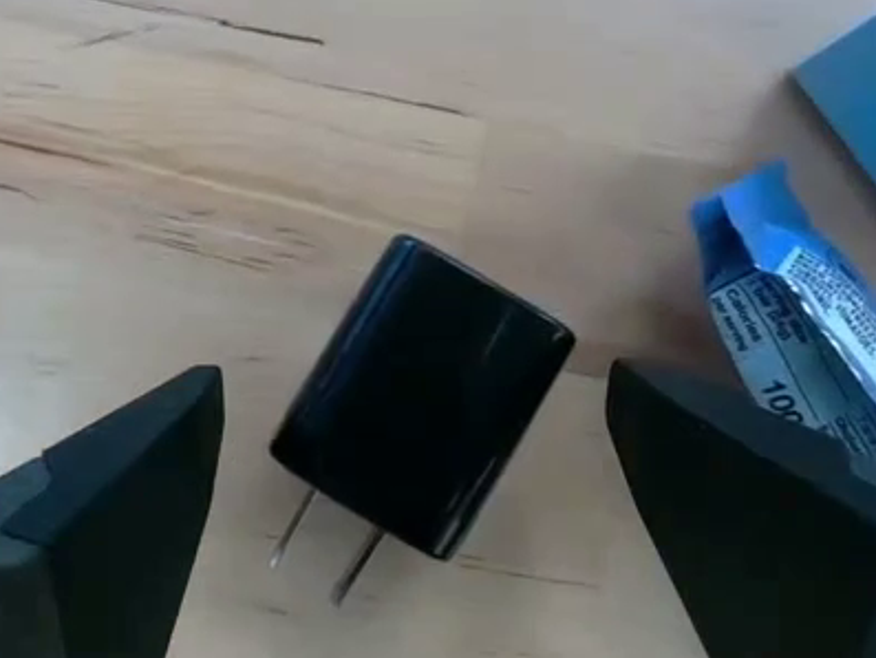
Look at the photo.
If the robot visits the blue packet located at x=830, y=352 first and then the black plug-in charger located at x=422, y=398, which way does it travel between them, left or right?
Left
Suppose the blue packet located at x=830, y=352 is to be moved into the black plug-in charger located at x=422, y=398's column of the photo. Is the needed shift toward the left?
Yes
